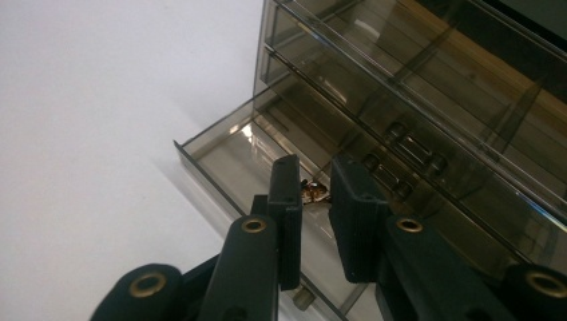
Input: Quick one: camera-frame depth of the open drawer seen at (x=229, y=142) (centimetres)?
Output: Depth: 22.7 cm.
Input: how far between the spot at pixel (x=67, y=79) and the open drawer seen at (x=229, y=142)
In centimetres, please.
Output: Looks like 14.1 cm.
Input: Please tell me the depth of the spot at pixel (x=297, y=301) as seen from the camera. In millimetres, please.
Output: 166 mm.
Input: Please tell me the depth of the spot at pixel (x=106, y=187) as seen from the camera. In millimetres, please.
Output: The depth is 196 mm.
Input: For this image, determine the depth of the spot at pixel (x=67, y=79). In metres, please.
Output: About 0.231 m.
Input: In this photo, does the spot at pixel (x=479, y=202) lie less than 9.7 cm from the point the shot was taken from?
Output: no
